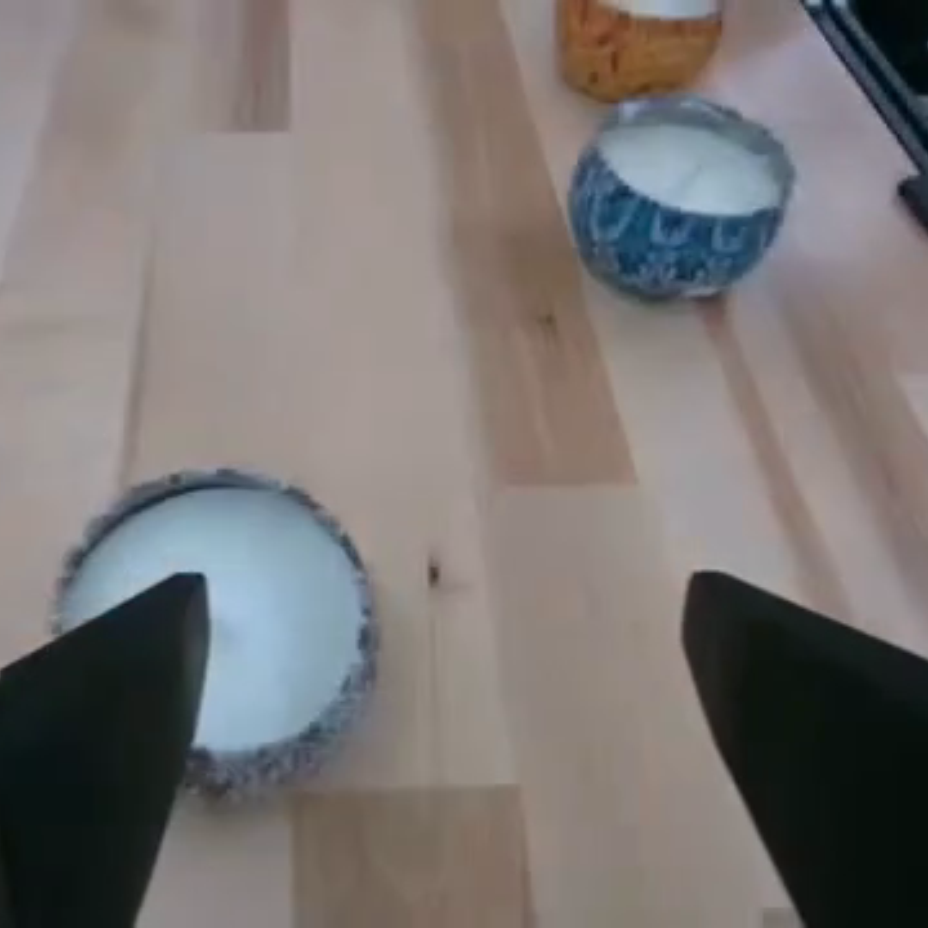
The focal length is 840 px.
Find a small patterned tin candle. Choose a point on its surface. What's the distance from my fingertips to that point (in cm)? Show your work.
Where the fingertips would meet: pixel (454, 617), depth ≈ 11.0 cm
Small patterned tin candle: pixel (684, 179), depth ≈ 22.9 cm
Ahead = object depth - fingertip depth = 22.9 - 11.0 = 11.9 cm
Right of the fingertips ≈ 7.5 cm
Down from the fingertips ≈ -10.0 cm
Distance = √(ahead² + right² + down²) = √(11.9² + 7.5² + (-10.0)²) = 17.3 cm
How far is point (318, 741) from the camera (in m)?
0.151
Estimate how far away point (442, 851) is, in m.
0.163
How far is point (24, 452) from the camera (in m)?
0.207
